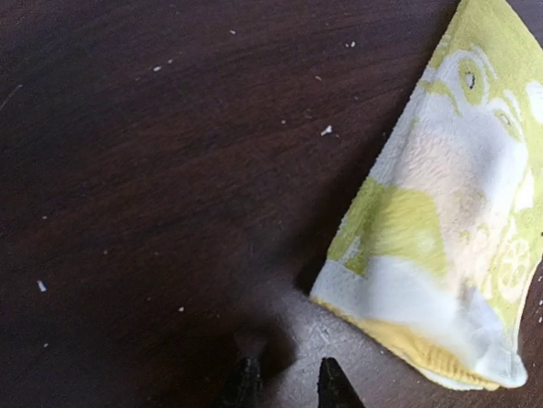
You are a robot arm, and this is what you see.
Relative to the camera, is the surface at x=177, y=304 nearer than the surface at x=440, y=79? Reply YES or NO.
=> YES
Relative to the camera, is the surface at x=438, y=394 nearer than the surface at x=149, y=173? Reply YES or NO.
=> NO
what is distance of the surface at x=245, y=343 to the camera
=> 0.102 m
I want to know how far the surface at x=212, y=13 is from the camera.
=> 0.111 m
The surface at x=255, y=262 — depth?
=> 0.106 m
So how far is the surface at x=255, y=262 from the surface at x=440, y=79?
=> 0.118 m
